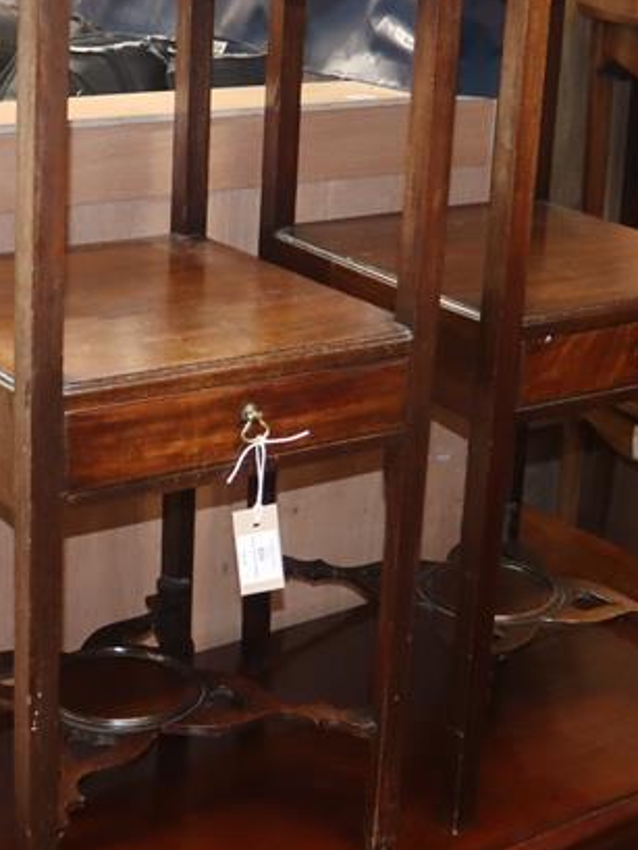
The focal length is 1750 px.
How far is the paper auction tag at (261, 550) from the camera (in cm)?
129.6
